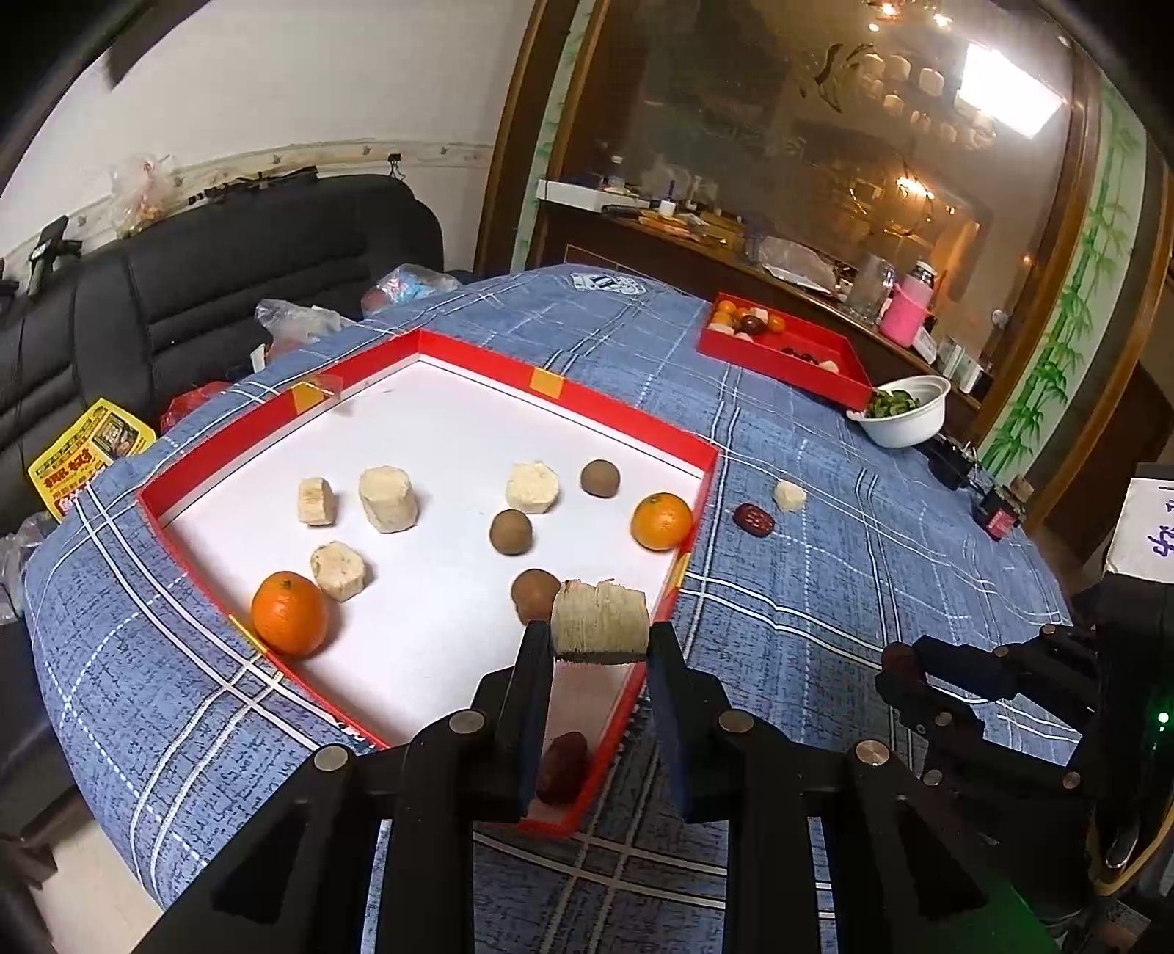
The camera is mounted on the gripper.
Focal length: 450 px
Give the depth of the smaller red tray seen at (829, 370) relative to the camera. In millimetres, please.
Depth: 481 millimetres.

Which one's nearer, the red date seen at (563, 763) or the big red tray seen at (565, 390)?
Should be the red date.

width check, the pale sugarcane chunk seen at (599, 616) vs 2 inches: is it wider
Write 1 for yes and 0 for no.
0

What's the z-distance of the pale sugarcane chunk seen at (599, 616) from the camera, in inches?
Its depth is about 4.2 inches.

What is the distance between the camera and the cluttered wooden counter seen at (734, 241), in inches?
The camera is 34.7 inches from the cluttered wooden counter seen at (734, 241).

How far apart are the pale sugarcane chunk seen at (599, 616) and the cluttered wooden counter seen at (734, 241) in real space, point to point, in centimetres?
Best guess: 108.5 centimetres.

